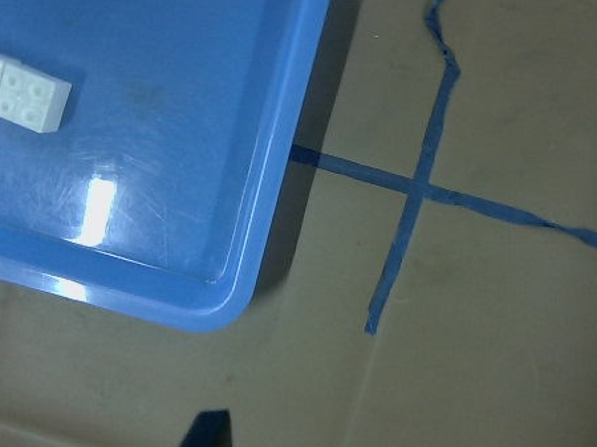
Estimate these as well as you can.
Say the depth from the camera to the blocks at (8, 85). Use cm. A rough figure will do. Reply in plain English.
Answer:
Its depth is about 37 centimetres.
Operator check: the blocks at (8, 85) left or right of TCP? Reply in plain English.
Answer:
Left, judging by the image.
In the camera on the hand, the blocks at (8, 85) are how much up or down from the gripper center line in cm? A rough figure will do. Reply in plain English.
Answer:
A correction of 11 centimetres up.
